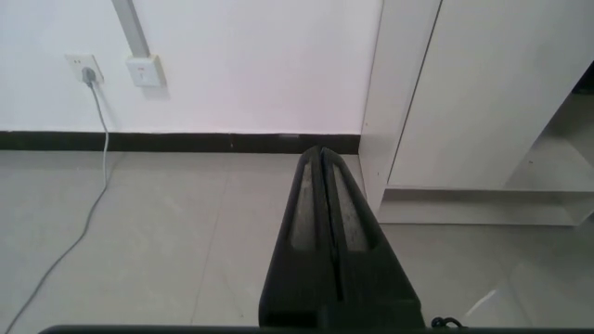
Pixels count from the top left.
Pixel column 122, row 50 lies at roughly 74.5 centimeters from the camera.
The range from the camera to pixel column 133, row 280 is 66.5 centimeters.
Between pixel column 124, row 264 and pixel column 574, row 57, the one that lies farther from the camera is pixel column 124, row 264.
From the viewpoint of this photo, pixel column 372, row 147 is 77.4 centimeters away.
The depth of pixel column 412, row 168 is 63.3 centimeters.
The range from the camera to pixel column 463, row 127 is 56.1 centimeters.
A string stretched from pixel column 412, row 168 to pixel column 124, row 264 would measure 67.6 centimeters.
